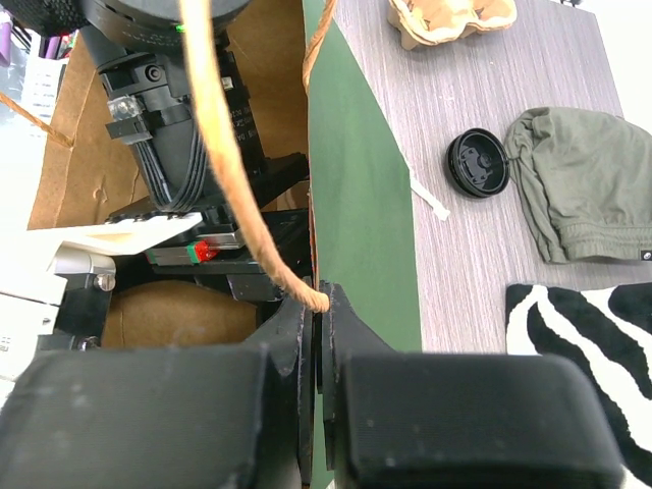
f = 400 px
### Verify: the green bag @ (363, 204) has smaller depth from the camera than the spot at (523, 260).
Yes.

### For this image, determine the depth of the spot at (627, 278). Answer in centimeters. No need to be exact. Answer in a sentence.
In this image, the depth of the spot at (627, 278) is roughly 57 centimeters.

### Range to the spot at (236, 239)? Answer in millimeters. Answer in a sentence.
From the viewpoint of this photo, the spot at (236, 239) is 150 millimeters away.

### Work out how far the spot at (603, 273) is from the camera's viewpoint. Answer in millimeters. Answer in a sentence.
The depth of the spot at (603, 273) is 569 millimeters.

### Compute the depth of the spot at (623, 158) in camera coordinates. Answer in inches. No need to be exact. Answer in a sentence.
Measured from the camera, the spot at (623, 158) is 23 inches away.

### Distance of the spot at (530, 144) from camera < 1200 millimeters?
Yes.

